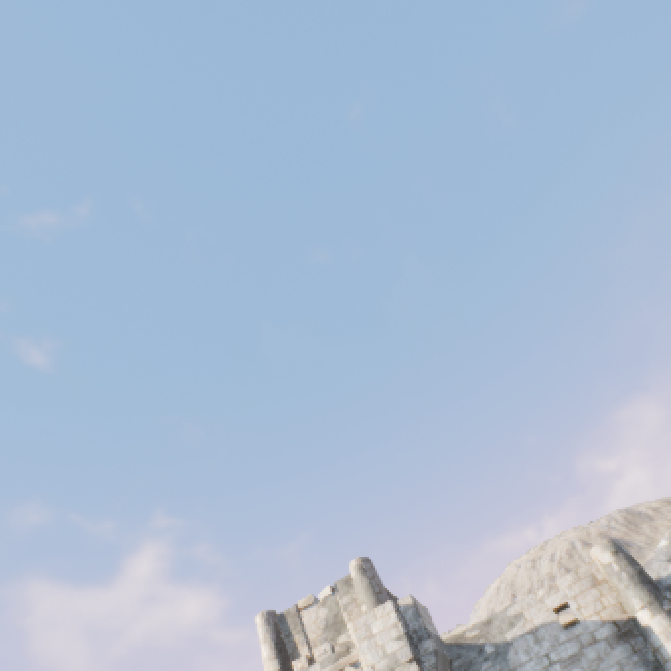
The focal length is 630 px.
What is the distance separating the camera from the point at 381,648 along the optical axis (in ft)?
54.6

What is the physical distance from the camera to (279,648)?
23.9 meters

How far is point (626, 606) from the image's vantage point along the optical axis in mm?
17555

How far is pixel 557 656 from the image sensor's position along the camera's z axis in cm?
1762

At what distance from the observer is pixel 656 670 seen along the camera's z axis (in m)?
16.3

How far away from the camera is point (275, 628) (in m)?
24.6

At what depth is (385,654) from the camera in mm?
16493
